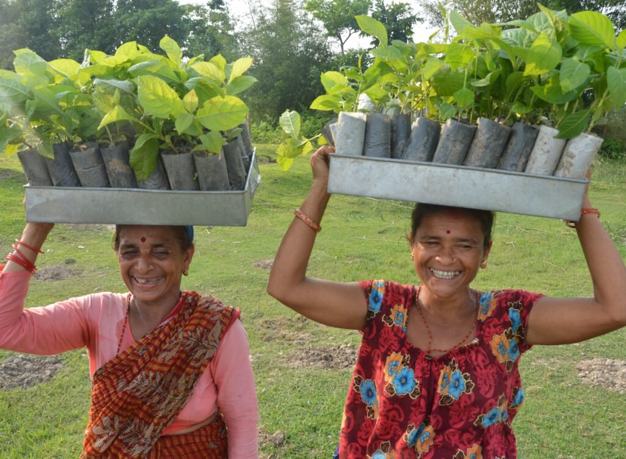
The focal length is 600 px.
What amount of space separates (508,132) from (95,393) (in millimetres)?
1538

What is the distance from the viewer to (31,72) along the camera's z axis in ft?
5.30

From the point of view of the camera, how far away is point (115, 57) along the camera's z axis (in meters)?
1.64

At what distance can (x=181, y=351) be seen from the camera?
201 cm

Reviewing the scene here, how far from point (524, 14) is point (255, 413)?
745 inches

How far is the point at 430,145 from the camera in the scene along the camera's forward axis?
162 cm

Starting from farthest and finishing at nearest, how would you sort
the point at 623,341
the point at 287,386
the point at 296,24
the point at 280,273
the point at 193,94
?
the point at 296,24
the point at 623,341
the point at 287,386
the point at 280,273
the point at 193,94

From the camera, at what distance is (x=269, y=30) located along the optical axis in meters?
23.5

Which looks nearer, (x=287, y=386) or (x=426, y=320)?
(x=426, y=320)

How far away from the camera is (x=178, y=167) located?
62.8 inches

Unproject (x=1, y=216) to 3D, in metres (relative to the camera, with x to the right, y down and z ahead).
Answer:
(-3.69, -0.16, 7.12)

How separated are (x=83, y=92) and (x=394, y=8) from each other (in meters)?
23.2

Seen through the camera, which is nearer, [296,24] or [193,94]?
[193,94]

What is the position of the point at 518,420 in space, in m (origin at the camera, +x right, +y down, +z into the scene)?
(1.31, 1.22, 3.83)

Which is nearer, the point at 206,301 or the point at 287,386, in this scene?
the point at 206,301

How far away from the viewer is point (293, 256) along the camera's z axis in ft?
6.47

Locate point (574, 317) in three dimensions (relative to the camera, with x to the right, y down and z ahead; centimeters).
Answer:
(82, 27, 188)

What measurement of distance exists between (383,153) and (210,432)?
115 centimetres

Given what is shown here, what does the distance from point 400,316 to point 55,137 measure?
1.22 metres

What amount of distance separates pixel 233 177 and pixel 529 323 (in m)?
1.08

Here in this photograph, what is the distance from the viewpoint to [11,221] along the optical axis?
700cm

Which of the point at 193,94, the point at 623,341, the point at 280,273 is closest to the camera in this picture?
the point at 193,94

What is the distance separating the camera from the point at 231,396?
201 centimetres
